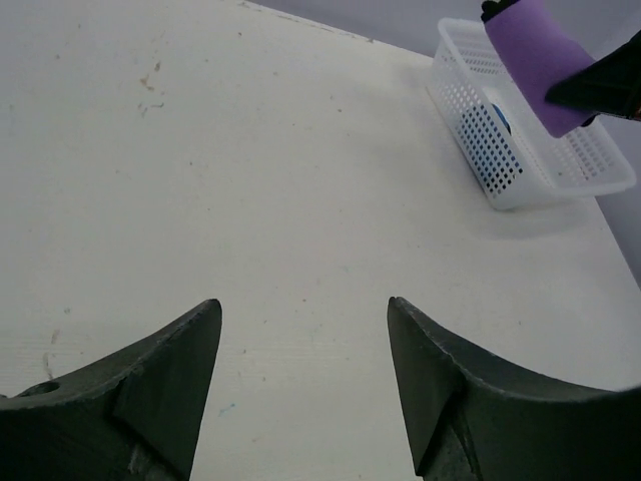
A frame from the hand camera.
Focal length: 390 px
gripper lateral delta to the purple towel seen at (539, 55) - right: 9.0 inches
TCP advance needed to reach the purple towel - 12.9 inches
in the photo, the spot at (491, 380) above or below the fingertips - below
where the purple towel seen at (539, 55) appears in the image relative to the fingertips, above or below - above
